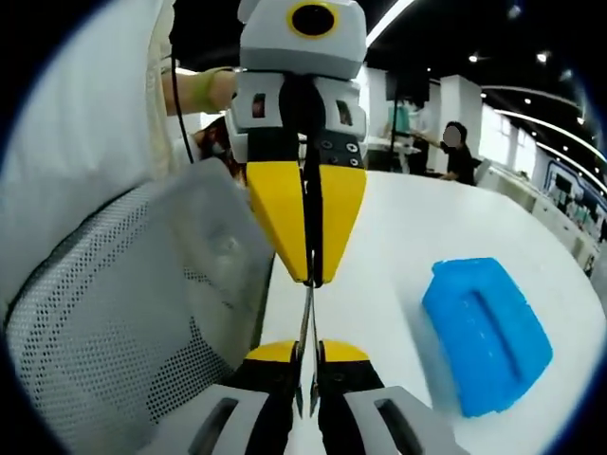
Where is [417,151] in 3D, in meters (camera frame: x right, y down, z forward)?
(1.252, -1.033, 1.828)

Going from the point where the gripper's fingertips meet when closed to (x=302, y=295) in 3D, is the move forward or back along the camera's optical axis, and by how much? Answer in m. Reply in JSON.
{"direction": "forward", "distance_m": 0.090}

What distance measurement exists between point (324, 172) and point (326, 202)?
1.4 centimetres

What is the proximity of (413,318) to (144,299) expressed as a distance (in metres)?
0.26

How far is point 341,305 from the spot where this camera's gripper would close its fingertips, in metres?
0.08

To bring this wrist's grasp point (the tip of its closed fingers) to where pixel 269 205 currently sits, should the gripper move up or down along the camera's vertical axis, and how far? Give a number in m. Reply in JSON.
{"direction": "up", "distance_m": 0.076}

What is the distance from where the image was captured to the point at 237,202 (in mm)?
244

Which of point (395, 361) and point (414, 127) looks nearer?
point (395, 361)

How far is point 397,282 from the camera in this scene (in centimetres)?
22.7

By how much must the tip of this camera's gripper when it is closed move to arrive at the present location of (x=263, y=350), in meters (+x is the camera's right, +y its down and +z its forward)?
(-0.024, -0.011, -0.042)

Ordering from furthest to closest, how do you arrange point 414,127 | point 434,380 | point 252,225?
point 414,127
point 252,225
point 434,380

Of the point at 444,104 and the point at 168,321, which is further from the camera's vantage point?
the point at 444,104

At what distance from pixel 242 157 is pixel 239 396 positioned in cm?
10.0

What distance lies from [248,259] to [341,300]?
124mm

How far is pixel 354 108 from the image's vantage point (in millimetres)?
94

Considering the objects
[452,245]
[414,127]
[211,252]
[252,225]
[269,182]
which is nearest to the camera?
[269,182]

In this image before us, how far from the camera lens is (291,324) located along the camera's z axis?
7.25 inches

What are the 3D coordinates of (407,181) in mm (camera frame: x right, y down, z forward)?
(348, -212, 606)

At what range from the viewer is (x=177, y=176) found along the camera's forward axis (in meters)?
0.17

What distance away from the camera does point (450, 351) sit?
0.429 ft

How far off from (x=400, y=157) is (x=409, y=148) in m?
0.17

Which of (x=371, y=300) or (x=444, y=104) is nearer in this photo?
(x=371, y=300)

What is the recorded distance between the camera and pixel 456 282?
0.620 feet

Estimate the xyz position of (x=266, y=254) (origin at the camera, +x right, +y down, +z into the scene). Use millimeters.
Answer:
(-56, 16, 270)

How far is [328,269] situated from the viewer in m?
0.07

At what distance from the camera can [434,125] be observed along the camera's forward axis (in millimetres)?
3076

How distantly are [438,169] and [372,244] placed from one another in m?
4.23
